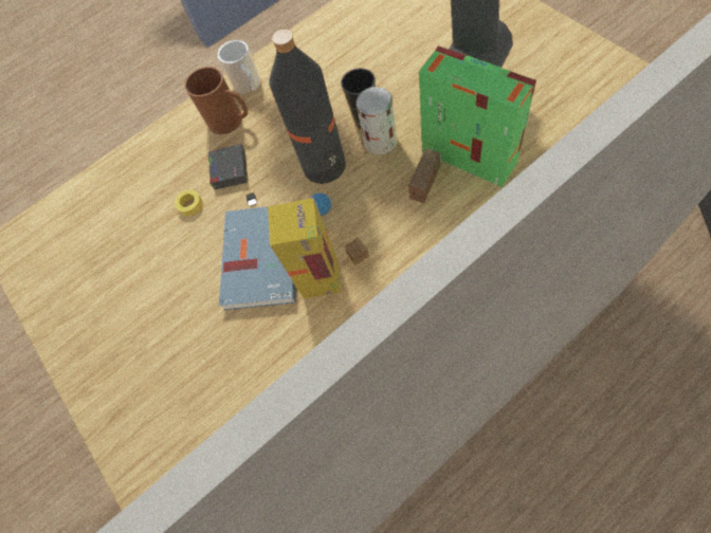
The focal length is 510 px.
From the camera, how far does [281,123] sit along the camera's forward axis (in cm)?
108.4

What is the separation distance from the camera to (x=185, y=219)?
1012 millimetres

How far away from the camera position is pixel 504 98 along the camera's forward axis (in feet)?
2.51

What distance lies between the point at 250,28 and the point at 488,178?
1885mm

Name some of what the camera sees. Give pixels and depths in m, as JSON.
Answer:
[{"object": "box", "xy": [304, 247], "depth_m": 0.738}, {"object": "block", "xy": [424, 176], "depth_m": 0.919}, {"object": "book", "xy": [252, 263], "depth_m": 0.919}]

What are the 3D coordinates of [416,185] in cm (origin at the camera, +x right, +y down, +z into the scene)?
(10.9, -14.6, 91.3)

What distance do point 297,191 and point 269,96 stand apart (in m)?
0.27

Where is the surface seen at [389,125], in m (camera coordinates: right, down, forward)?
(0.064, -0.263, 0.944)

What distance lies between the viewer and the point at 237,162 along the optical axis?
3.357 feet

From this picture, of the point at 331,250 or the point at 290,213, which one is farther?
the point at 331,250

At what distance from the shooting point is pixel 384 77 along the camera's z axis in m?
1.10

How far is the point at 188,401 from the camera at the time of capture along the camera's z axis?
0.85 metres

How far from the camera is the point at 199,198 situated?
1007mm

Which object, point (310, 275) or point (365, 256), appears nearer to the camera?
point (310, 275)

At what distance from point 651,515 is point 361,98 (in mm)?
1311

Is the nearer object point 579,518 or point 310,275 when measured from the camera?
point 310,275

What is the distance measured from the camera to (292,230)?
72.5cm

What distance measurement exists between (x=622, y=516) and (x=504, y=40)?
1248 mm
